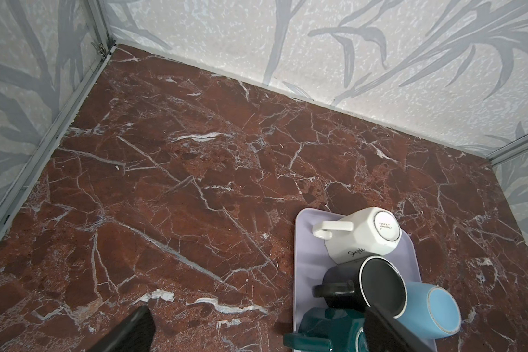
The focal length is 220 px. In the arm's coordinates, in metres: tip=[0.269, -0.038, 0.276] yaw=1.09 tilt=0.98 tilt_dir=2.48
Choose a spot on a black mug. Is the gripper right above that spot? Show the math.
Black mug: pixel (365, 281)
Spot straight below the gripper: (208, 319)
Error right in the picture ≈ 0.205 m
Error up in the picture ≈ 0.042 m
Picture right, in the arm's axes = (cos(yaw), sin(yaw)) = (cos(1.09), sin(1.09)) = (0.462, 0.887)
Picture up, in the arm's axes = (-sin(yaw), cos(yaw)) = (-0.887, 0.462)
Move = error right * picture right + error up * picture up = 0.205 * (0.462, 0.887) + 0.042 * (-0.887, 0.462) = (0.057, 0.201) m
Target = tip + move = (0.269, -0.038) + (0.057, 0.201) = (0.326, 0.163) m
Length of the move = sqrt(0.057^2 + 0.201^2) = 0.209 m
Lined up (within 0.02 m)? 0.209 >= 0.02, so no
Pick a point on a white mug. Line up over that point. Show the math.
White mug: pixel (367, 232)
Spot straight below the gripper: (208, 319)
Error right in the picture ≈ 0.219 m
Error up in the picture ≈ 0.106 m
Picture right, in the arm's axes = (cos(yaw), sin(yaw)) = (cos(1.09), sin(1.09)) = (0.462, 0.887)
Picture up, in the arm's axes = (-sin(yaw), cos(yaw)) = (-0.887, 0.462)
Move = error right * picture right + error up * picture up = 0.219 * (0.462, 0.887) + 0.106 * (-0.887, 0.462) = (0.007, 0.243) m
Target = tip + move = (0.269, -0.038) + (0.007, 0.243) = (0.276, 0.205) m
Length of the move = sqrt(0.007^2 + 0.243^2) = 0.243 m
Lined up before the move (within 0.02 m)? 0.243 >= 0.02, so no
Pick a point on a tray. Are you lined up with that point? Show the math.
Tray: pixel (313, 261)
Spot straight below the gripper: (208, 319)
Error right in the picture ≈ 0.179 m
Error up in the picture ≈ 0.085 m
Picture right, in the arm's axes = (cos(yaw), sin(yaw)) = (cos(1.09), sin(1.09)) = (0.462, 0.887)
Picture up, in the arm's axes = (-sin(yaw), cos(yaw)) = (-0.887, 0.462)
Move = error right * picture right + error up * picture up = 0.179 * (0.462, 0.887) + 0.085 * (-0.887, 0.462) = (0.007, 0.198) m
Target = tip + move = (0.269, -0.038) + (0.007, 0.198) = (0.276, 0.160) m
Length of the move = sqrt(0.007^2 + 0.198^2) = 0.198 m
Lined up (within 0.02 m)? 0.198 >= 0.02, so no
